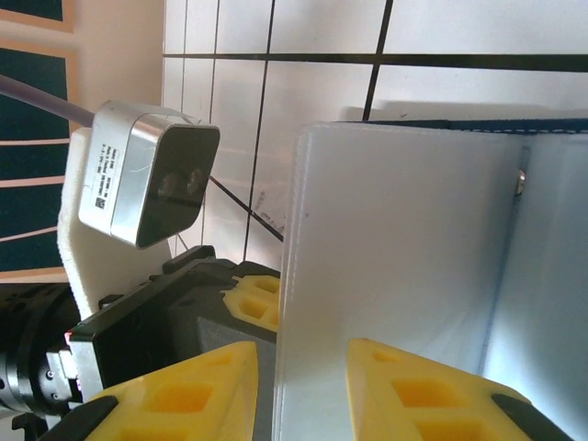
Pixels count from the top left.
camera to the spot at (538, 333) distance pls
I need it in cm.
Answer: 9.7 cm.
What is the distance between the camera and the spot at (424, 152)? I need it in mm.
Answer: 88 mm.
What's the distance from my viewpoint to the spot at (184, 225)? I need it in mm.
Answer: 135 mm.
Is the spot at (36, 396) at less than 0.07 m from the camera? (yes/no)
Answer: No.
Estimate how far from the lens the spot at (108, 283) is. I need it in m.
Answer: 0.127 m.
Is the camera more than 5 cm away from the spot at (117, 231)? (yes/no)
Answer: Yes.
